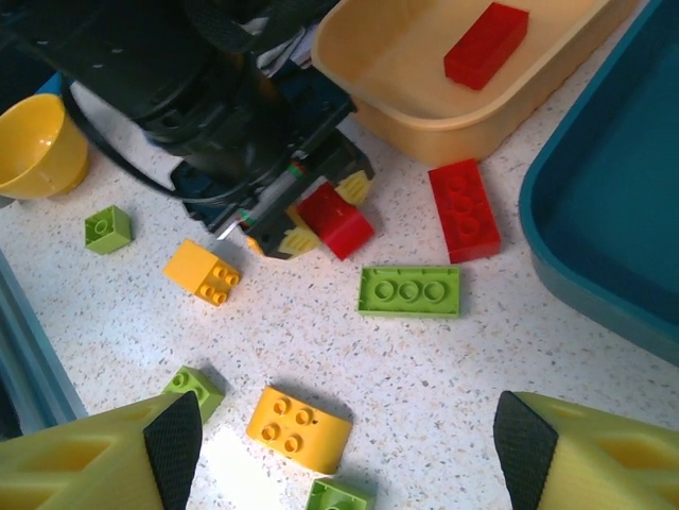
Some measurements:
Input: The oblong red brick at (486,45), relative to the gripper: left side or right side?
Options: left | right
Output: right
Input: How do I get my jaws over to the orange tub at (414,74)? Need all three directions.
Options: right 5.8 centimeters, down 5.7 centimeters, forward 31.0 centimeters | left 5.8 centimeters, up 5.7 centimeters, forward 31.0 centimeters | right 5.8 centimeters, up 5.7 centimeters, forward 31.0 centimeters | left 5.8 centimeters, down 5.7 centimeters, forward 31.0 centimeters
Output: right 5.8 centimeters, up 5.7 centimeters, forward 31.0 centimeters
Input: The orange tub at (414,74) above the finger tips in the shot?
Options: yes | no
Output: yes
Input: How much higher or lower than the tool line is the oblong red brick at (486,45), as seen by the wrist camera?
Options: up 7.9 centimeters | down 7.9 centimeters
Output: up 7.9 centimeters
